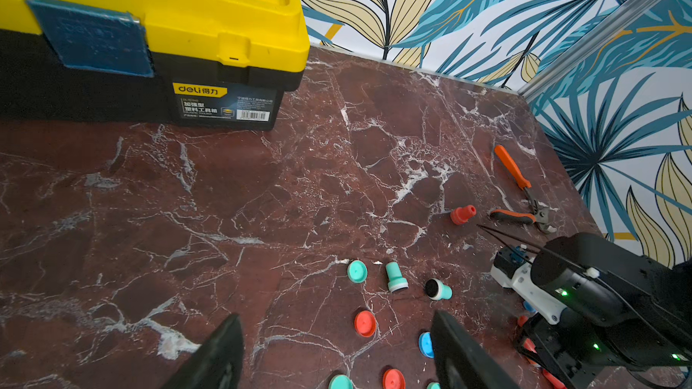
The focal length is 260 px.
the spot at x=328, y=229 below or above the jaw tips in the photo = above
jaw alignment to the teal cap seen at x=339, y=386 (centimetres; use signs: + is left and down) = (-0.2, +23.2)
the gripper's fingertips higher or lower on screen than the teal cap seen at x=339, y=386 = higher
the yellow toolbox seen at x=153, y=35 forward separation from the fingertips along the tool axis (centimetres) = 18.2
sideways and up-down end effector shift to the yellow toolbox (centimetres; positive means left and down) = (+15.6, -9.0)
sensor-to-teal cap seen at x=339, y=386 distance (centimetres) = 28.1
